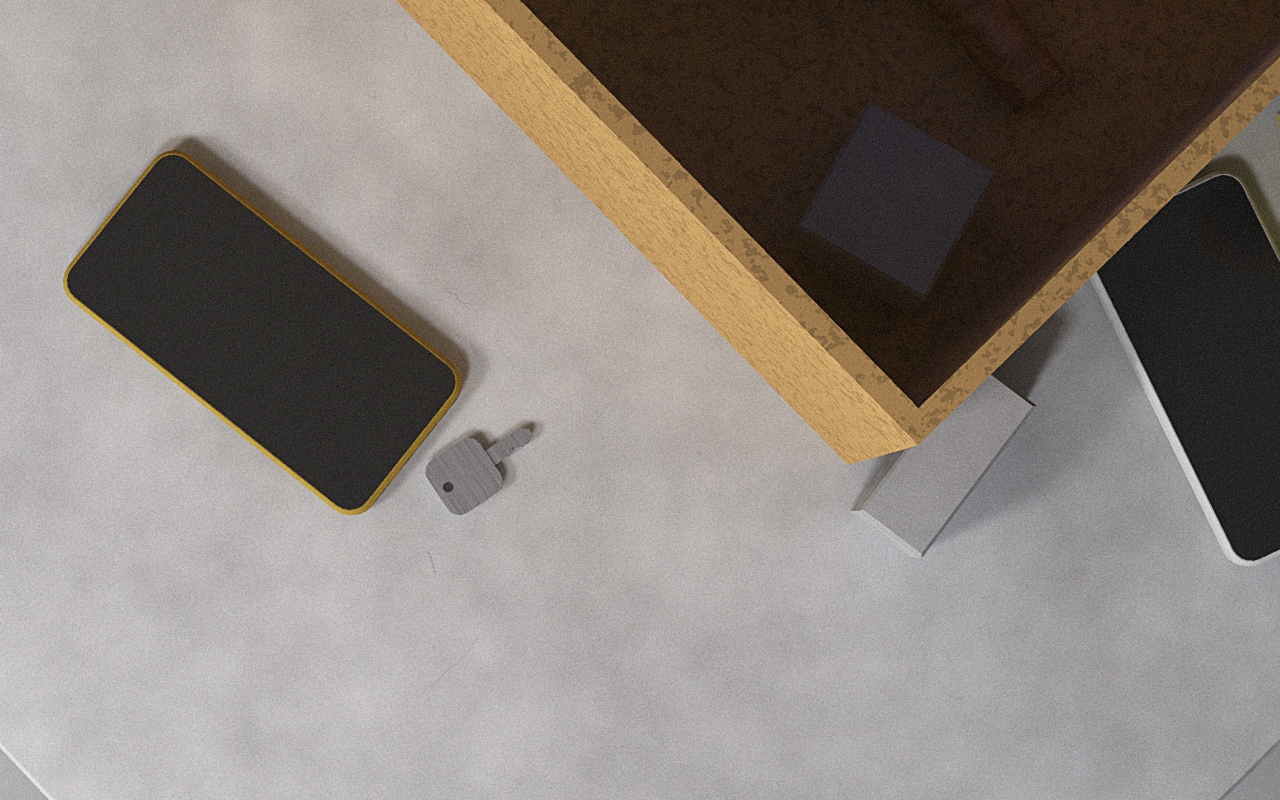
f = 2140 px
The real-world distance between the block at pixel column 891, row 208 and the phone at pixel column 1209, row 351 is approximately 14.2 cm.
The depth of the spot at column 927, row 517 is 77.6 cm.
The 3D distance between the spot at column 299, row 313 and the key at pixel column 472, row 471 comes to 8.9 cm.
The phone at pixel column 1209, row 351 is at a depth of 80.8 cm.
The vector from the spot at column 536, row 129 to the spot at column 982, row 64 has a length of 17.1 cm.
